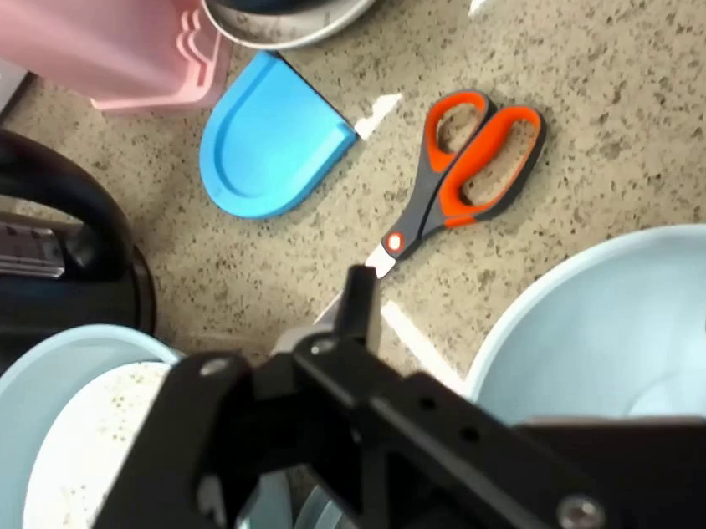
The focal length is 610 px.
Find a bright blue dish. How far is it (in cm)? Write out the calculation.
Pixel: (280, 137)
Endpoints: (215, 202), (313, 89)
Apparent span = √((313 − 215)² + (202 − 89)²) = 150 px
Physical span ≈ 10.1 cm
Distance = focal length × physical span / apparent span = 610 × 10.1 / 150 = 41.1 cm
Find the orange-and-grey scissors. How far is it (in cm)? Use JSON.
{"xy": [440, 208], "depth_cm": 34.7}
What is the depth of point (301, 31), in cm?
40.3
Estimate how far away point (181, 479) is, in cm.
8.3
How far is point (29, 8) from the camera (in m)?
0.352
